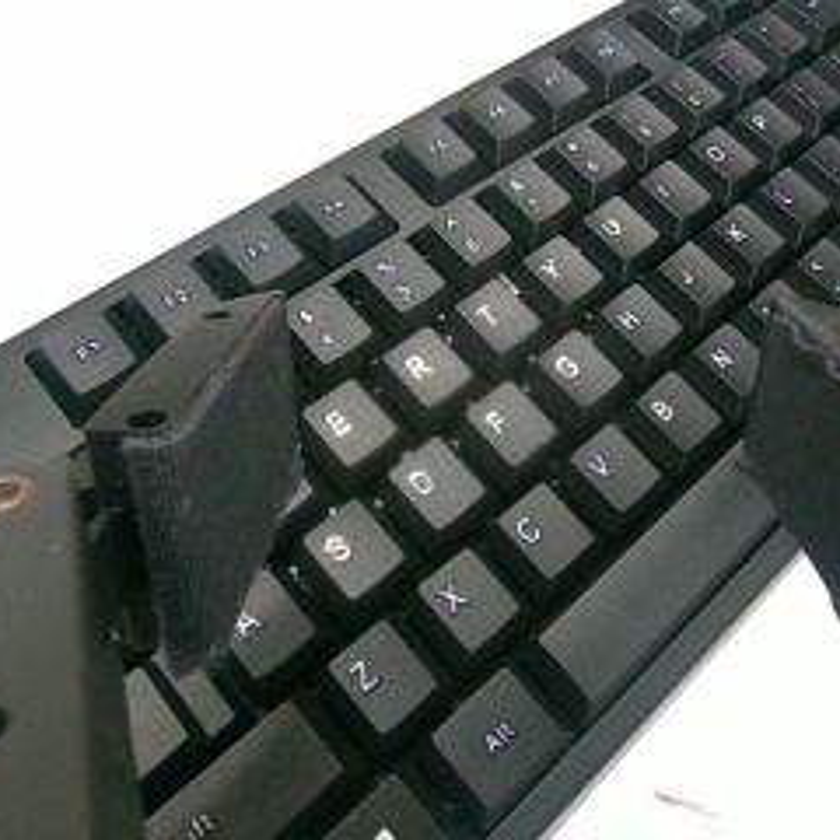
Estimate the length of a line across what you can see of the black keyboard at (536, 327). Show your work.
Actual size: about 12.7 cm
Edges: (420, 118), (711, 641)
Apparent size = sqrt((711 - 420)^2 + (641 - 118)^2) = 599 px
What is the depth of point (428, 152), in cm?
16.9
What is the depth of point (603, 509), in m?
0.141
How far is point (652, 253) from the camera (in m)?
0.169
